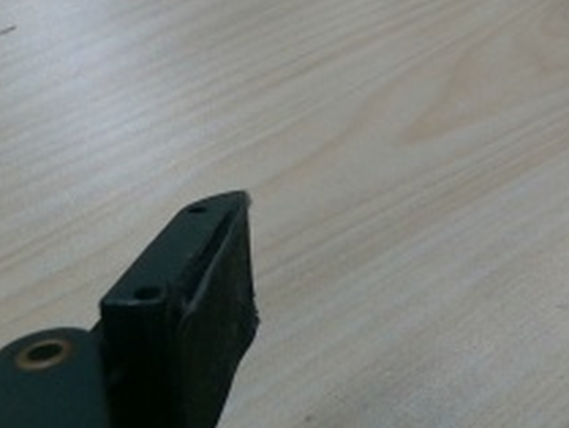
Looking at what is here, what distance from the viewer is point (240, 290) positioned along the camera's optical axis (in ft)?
0.316

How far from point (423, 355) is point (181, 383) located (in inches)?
3.04

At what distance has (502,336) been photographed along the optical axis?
133mm

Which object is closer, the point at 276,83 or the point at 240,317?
the point at 240,317

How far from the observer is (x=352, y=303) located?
14.7 centimetres

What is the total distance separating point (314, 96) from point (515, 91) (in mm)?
67

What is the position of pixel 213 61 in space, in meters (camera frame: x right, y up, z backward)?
(-0.025, 0.056, -0.220)

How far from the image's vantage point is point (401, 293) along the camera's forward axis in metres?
0.146

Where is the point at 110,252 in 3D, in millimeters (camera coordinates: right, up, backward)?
(-46, -10, -171)

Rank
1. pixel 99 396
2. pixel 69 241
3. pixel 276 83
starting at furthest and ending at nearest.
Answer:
pixel 276 83, pixel 69 241, pixel 99 396

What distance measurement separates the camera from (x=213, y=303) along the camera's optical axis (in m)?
0.083

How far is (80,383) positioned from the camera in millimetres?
67

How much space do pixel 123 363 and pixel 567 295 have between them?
108 millimetres

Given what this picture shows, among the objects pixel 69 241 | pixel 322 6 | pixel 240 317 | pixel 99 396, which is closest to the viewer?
pixel 99 396

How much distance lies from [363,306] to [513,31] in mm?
124

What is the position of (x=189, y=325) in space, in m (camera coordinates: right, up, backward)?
(-0.011, -0.013, -0.074)

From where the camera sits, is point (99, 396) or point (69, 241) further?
point (69, 241)

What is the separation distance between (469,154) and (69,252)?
117 millimetres

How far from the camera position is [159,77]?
21.8 cm

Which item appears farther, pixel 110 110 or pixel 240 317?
pixel 110 110

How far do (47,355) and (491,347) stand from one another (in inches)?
3.80

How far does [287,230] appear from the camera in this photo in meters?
0.165

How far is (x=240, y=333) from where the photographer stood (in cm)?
9.7
